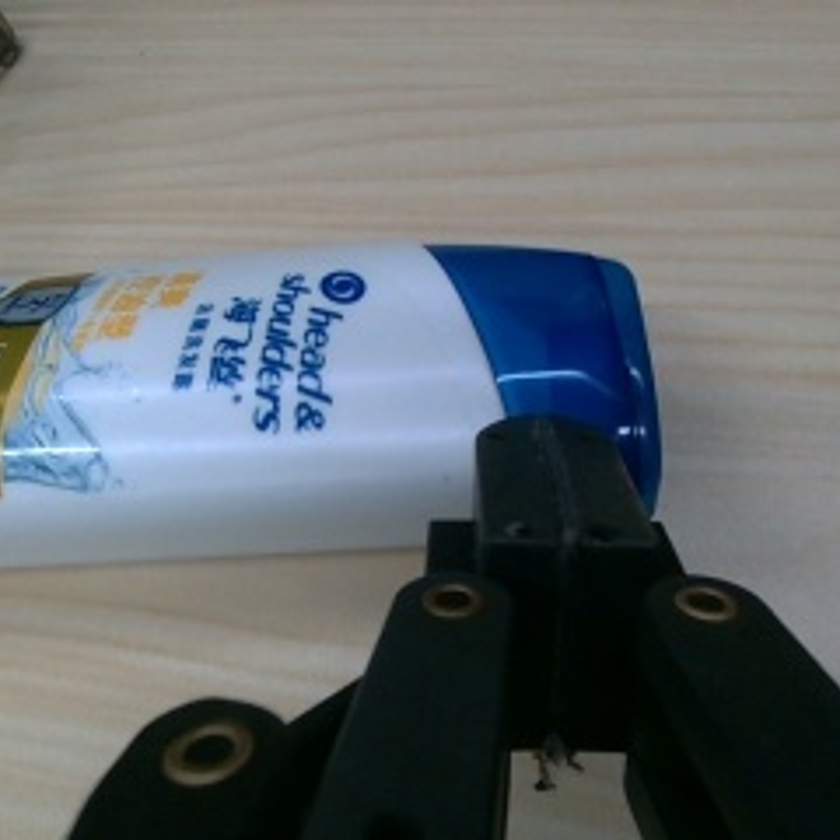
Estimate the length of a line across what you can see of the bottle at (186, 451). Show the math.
Physical span ≈ 5.0 cm
Opposite edges: (176, 263), (193, 556)
Span in pixels = √((193 - 176)² + (556 - 263)²) = 293 px
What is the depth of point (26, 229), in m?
0.193
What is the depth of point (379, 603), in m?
0.131
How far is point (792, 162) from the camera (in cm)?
17.0
